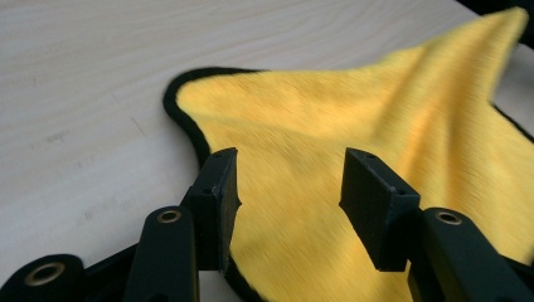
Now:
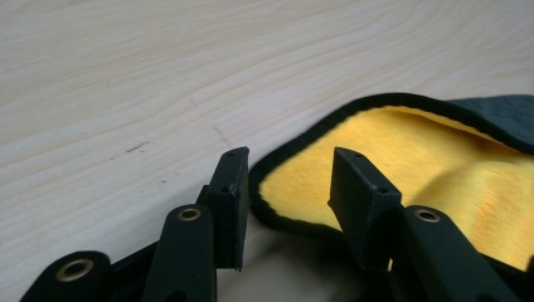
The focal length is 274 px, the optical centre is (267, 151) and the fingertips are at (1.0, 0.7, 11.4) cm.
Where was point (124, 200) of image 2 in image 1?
[42, 181]
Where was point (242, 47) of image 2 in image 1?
[168, 48]
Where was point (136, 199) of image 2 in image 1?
[53, 180]
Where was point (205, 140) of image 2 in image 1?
[123, 130]
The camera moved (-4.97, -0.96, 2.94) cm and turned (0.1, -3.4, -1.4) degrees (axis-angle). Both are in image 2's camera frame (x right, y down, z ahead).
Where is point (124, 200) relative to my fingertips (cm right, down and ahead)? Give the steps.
In image 1: (42, 181)
Lens distortion: small
With the camera's turn undone = (42, 181) rotated by (-0.1, 3.4, 1.4) degrees = (67, 175)
Disparity in x = 67 - 124 = -57 px
Pixels from centre = 67 - 267 = -200 px
Depth = (focal length * move right - pixels from centre * move ahead) / disparity = (274 * (-4.97) - (-200) * 2.94) / (-57) = (-1361.78 - (-588)) / (-57) = -773.78 / (-57) = 13.6 cm
Right of the camera = (x - centre x) * depth / focal length = (124 - 267) * 13.6 / 274 = -7.1 cm
Down from the camera = (y - centre y) * depth / focal length = (200 - 151) * 13.6 / 274 = 2.4 cm
From the fingertips = (right, down, depth) - fingertips = (-7.1, 2.4, 13.6) - (1.0, 0.7, 11.4) = (-8.1, 1.7, 2.2) cm
Between the fingers? no
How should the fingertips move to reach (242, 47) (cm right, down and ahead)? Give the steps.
In image 1: (168, 48)
Lens distortion: small
With the camera's turn undone = (168, 48) rotated by (-0.1, 3.4, 1.4) degrees = (189, 48)
Disparity in x = 189 - 242 = -53 px
Pixels from centre = 189 - 267 = -78 px
Depth = (focal length * move right - pixels from centre * move ahead) / disparity = (274 * (-4.97) - (-78) * 2.94) / (-53) = (-1361.78 - (-229.32)) / (-53) = -1132.46 / (-53) = 21.4 cm
Right of the camera = (x - centre x) * depth / focal length = (242 - 267) * 21.4 / 274 = -2.0 cm
Down from the camera = (y - centre y) * depth / focal length = (47 - 151) * 21.4 / 274 = -8.1 cm
From the fingertips = (right, down, depth) - fingertips = (-2.0, -8.1, 21.4) - (1.0, 0.7, 11.4) = (-3.0, -8.8, 10.0) cm
Between the fingers? no
